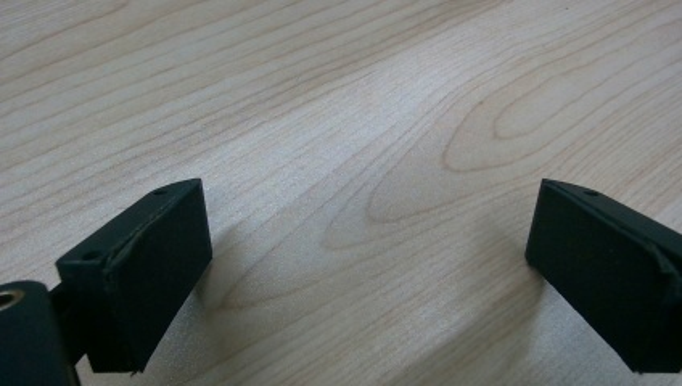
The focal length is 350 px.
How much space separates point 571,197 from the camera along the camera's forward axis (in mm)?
78

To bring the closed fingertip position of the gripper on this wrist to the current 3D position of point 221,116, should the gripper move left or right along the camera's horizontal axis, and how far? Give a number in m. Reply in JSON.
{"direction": "left", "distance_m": 0.056}

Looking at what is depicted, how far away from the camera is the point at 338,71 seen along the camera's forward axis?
148 millimetres

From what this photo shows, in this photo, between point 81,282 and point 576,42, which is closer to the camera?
point 81,282

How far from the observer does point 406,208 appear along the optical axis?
0.407 feet

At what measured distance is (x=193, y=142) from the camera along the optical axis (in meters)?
0.13

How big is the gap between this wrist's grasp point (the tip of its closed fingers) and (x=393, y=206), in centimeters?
1.4

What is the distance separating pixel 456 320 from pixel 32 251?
0.437ft

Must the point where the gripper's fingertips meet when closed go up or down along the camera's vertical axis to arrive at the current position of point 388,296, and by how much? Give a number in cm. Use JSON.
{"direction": "down", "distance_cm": 2.5}

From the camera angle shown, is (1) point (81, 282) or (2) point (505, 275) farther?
(2) point (505, 275)

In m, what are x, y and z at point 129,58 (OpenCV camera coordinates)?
(-0.088, -0.056, 0.145)

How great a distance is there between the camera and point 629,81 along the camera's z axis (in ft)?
0.51

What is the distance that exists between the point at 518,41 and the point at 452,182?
8.3 cm

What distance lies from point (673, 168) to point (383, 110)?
115 mm

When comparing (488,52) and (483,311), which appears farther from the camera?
(488,52)

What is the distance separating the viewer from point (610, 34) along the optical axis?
0.539 feet

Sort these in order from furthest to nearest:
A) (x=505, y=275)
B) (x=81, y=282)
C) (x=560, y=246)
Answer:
(x=505, y=275) → (x=560, y=246) → (x=81, y=282)

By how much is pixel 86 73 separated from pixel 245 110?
0.07 meters

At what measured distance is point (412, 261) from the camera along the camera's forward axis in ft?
0.39

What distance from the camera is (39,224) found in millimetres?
112

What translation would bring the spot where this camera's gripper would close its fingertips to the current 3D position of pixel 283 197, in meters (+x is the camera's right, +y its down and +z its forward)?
(-0.030, -0.006, 0.011)

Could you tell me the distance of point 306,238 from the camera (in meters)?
0.12

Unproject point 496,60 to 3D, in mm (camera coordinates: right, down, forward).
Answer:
(69, -60, 155)

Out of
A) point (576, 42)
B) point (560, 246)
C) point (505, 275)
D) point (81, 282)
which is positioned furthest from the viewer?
point (576, 42)

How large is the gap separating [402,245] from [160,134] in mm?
99

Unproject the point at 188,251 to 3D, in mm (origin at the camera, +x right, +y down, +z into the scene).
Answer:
(-34, 13, 78)

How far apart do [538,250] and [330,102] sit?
3.59 inches
